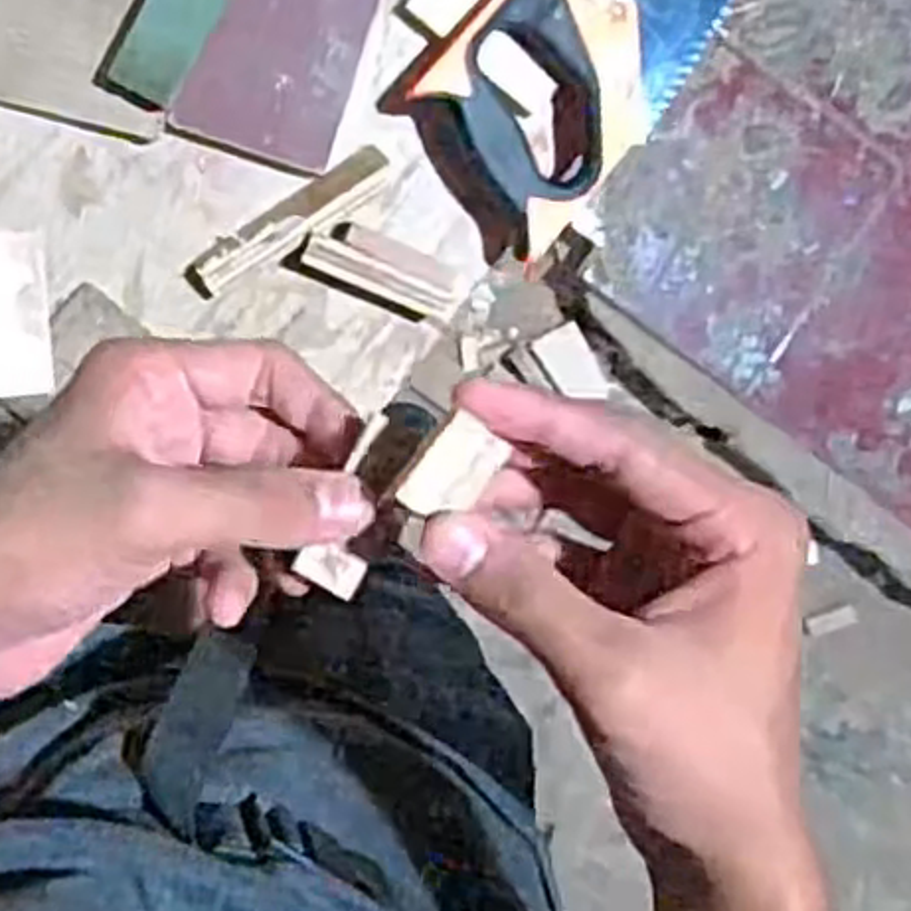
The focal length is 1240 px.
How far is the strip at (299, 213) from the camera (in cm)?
68.5
